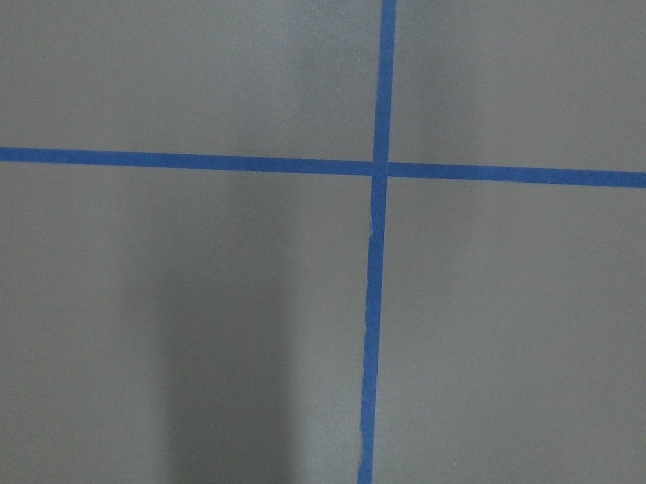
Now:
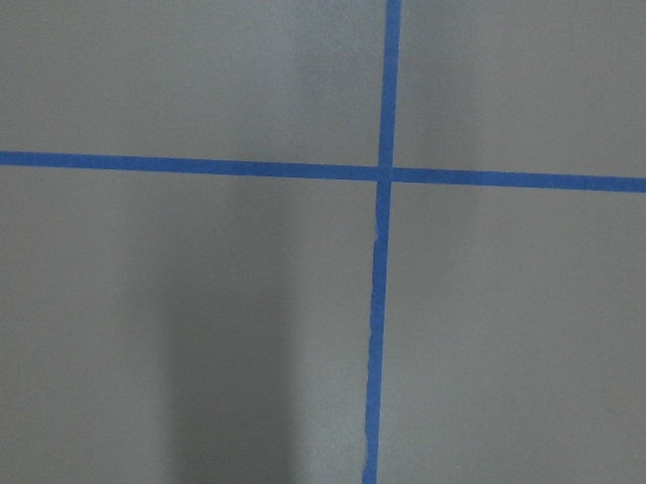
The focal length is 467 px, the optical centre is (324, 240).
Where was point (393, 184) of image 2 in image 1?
[388, 179]
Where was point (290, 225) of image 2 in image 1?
[285, 221]
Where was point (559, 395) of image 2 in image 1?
[557, 392]
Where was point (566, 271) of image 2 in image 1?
[564, 267]
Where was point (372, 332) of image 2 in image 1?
[368, 328]
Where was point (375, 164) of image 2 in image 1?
[371, 159]
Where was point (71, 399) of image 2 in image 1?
[66, 397]
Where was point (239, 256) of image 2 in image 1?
[234, 252]
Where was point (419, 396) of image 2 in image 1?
[415, 393]
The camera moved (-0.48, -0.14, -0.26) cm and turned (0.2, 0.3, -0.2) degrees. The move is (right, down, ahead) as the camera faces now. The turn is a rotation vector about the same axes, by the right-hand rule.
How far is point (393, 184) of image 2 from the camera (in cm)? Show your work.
Same point in image 1: (388, 179)
Lens distortion: small
With the camera's turn undone = (388, 179) rotated by (-0.2, -0.3, 0.2) degrees = (386, 181)
Shift in x = 386 − 393 = -7 px, too small to triangulate
Depth by eye ≈ 32.5 cm
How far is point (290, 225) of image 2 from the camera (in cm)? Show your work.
Same point in image 1: (285, 221)
Lens distortion: small
With the camera's turn undone = (285, 221) rotated by (-0.2, -0.3, 0.2) degrees = (283, 222)
Shift in x = 283 − 290 = -7 px, too small to triangulate
Depth by eye ≈ 32.7 cm
